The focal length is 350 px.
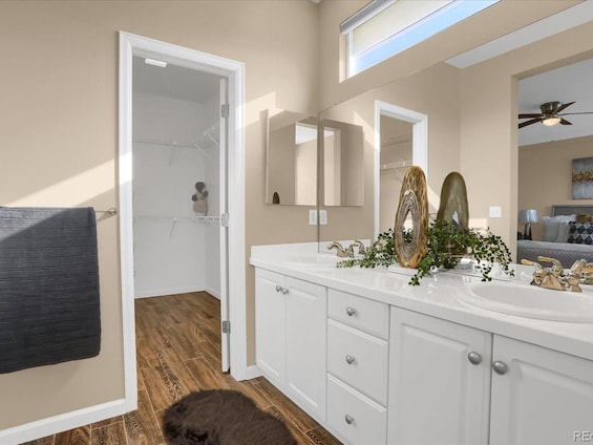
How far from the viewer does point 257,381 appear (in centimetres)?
238

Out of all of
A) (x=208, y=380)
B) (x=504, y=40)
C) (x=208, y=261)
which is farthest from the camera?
(x=208, y=261)

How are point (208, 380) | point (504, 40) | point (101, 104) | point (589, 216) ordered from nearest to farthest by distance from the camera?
point (589, 216) → point (504, 40) → point (101, 104) → point (208, 380)

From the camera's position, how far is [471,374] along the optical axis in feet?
3.49

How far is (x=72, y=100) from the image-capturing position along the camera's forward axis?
72.9 inches

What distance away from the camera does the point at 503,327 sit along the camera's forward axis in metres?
0.97

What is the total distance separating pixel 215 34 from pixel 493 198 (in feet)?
6.29

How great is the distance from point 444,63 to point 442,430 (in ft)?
5.45

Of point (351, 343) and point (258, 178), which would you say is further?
point (258, 178)

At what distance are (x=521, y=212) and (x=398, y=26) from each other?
1.36 m

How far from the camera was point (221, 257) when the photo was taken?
2.44 m

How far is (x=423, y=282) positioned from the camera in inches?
59.6

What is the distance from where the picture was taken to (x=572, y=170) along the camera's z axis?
4.38 ft

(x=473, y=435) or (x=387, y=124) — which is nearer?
(x=473, y=435)

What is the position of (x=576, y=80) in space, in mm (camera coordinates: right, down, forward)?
(1082, -549, 1331)

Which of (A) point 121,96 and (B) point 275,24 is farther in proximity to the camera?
(B) point 275,24

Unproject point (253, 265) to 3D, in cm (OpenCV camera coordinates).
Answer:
(-29, 29, 239)

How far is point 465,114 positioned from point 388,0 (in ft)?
3.36

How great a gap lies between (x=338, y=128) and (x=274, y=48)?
2.35 feet

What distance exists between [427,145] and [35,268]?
2.06 meters

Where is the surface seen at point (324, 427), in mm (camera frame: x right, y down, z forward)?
(141, 1018, 1742)

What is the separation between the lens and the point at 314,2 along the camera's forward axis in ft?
8.81

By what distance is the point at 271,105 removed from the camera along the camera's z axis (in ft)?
8.11
